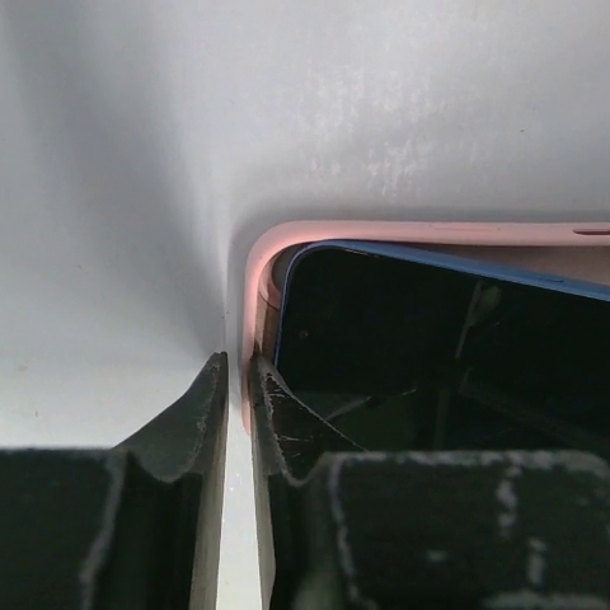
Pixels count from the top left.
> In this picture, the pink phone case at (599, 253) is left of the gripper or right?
Right.
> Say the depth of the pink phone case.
13.9 cm.
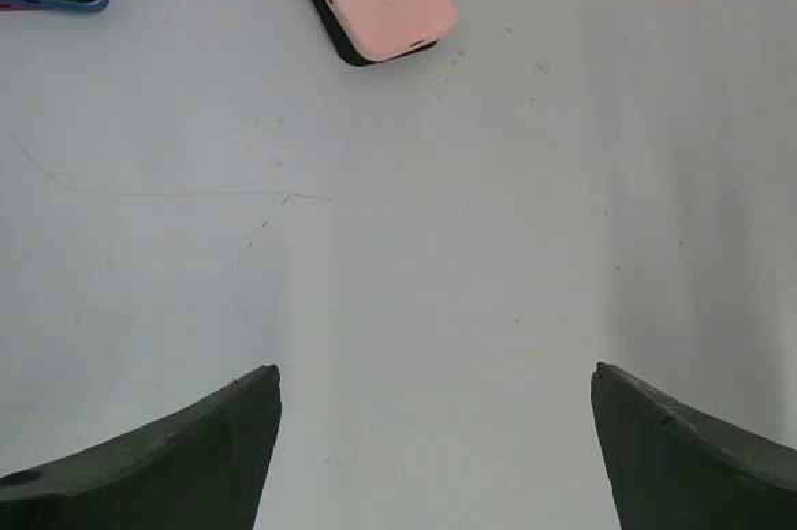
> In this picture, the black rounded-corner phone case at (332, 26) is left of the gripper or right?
Left.
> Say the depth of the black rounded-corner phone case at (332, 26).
33.7 cm.
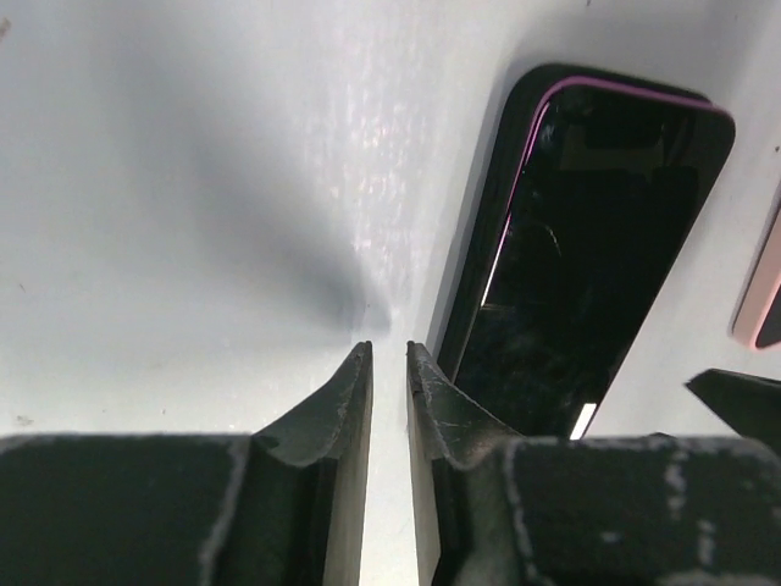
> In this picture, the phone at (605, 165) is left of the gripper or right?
Right.
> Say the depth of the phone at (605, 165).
13.7 cm.
